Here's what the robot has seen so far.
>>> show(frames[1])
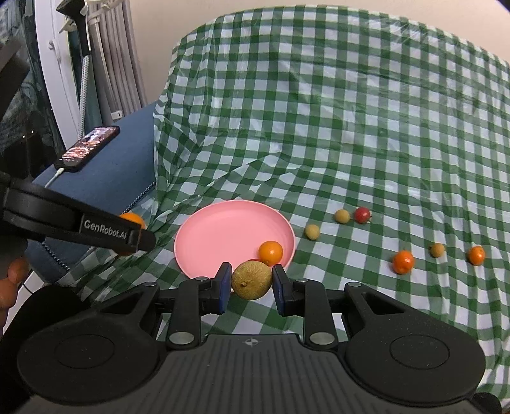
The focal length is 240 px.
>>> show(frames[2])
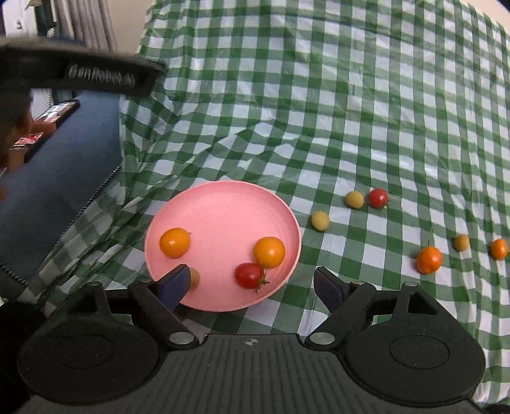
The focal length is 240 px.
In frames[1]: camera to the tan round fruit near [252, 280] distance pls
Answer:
About 12.6 cm.
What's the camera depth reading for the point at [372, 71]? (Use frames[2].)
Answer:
About 40.4 cm.
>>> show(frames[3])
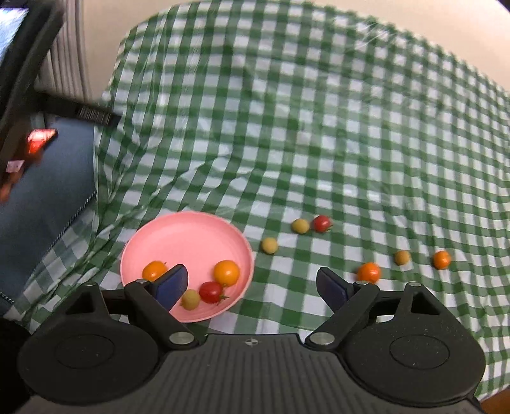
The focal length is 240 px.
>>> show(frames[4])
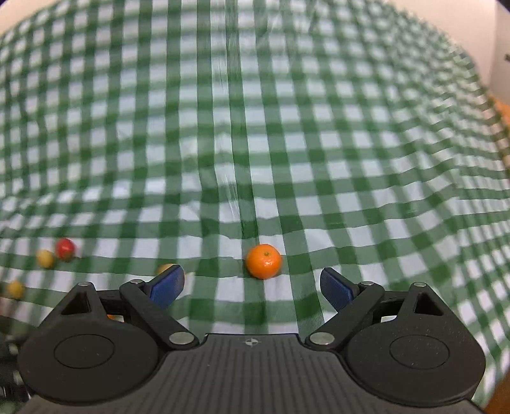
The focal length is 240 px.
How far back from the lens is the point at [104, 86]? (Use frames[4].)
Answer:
About 35.3 cm.
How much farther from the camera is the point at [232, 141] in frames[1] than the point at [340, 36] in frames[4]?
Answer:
22.3 cm.
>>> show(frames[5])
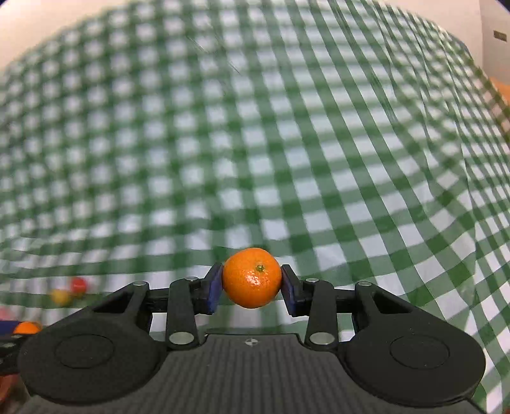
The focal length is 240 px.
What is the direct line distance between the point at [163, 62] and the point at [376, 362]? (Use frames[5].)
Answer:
About 52.8 cm.
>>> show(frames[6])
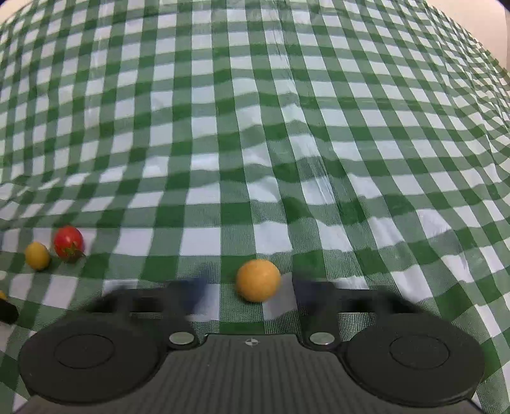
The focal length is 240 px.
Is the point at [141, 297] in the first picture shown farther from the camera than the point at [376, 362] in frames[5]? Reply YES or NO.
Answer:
YES.
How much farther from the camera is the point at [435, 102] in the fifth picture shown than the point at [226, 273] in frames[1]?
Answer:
26.2 cm.
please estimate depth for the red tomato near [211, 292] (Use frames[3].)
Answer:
About 29.8 cm.
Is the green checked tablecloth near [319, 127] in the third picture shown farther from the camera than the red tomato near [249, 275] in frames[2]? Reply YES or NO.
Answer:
YES.
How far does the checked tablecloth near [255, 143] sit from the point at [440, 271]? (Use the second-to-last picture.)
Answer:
About 34.0 cm.
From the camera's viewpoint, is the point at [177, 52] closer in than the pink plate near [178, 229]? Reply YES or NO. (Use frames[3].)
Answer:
NO.
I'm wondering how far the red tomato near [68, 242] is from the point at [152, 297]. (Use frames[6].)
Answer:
About 14.5 cm.
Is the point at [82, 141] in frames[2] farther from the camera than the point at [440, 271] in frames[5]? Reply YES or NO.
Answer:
YES.
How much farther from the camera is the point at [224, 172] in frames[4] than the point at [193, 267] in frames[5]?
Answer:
4.9 cm.
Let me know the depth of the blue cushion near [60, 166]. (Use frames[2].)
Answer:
About 26.1 cm.
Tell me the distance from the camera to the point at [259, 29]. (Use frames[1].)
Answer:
About 52.7 cm.
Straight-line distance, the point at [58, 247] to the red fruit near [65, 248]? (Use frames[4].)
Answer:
About 1.4 cm.
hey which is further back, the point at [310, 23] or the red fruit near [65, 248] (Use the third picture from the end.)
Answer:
The point at [310, 23].
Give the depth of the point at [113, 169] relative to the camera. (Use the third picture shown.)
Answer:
About 44.1 cm.
